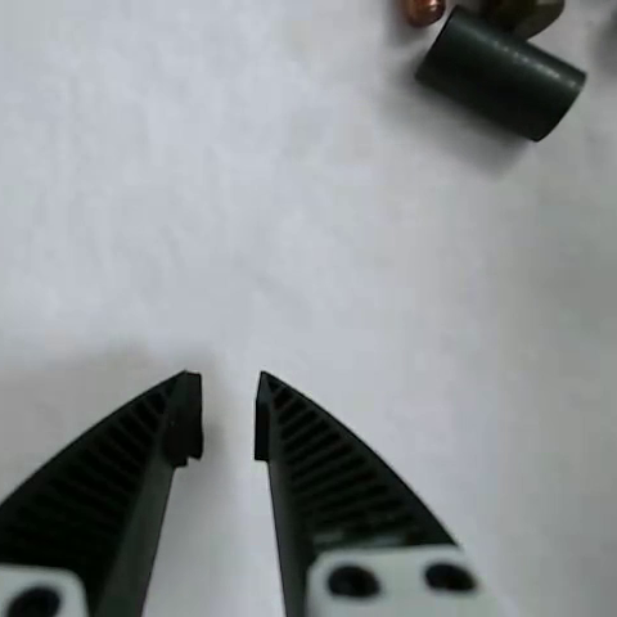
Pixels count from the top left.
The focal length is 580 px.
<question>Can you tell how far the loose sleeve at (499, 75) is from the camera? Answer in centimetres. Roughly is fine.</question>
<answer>about 13cm</answer>
